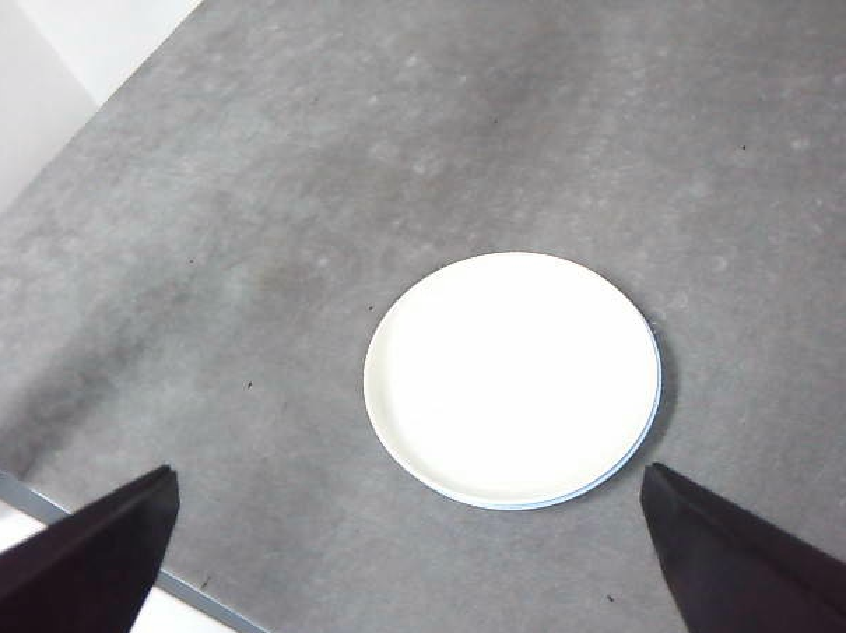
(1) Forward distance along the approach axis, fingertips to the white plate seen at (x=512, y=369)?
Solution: ~31.9 cm
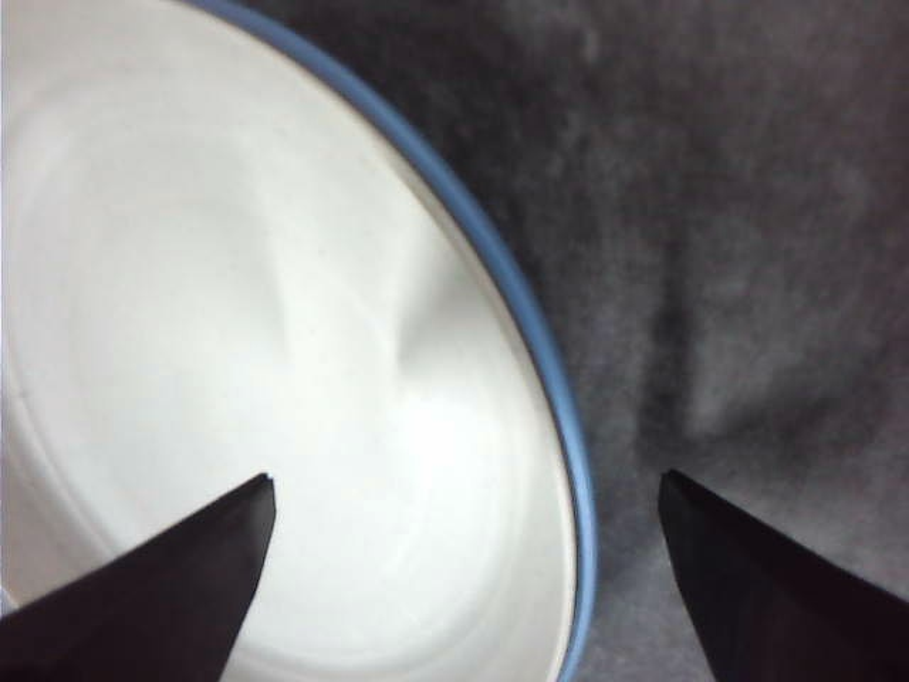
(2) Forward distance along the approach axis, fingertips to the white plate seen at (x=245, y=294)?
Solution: ~5.1 cm
